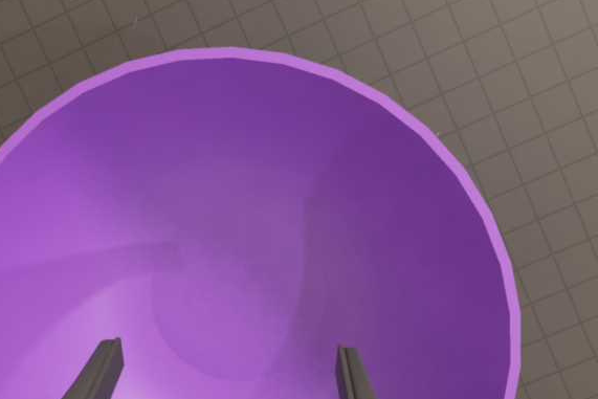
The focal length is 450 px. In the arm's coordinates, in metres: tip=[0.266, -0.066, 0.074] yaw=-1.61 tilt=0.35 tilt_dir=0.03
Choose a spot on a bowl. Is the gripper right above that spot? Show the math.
Bowl: at (227, 264)
Where the gripper would land: (244, 298)
Error right in the picture ≈ -0.008 m
Error up in the picture ≈ 0.014 m
Picture right, in the arm's axes = (cos(yaw), sin(yaw)) = (cos(-1.61), sin(-1.61)) = (-0.039, -0.999)
Picture up, in the arm's axes = (-sin(yaw), cos(yaw)) = (0.999, -0.039)
Move = error right × picture right + error up × picture up = -0.008 × (-0.039, -0.999) + 0.014 × (0.999, -0.039) = (0.014, 0.007) m
Target = tip + move = (0.266, -0.066) + (0.014, 0.007) = (0.280, -0.059) m
Distance to move = √(0.014² + 0.007²) = 0.016 m
Lined up (within 0.02 m)? 0.016 < 0.02, so yes
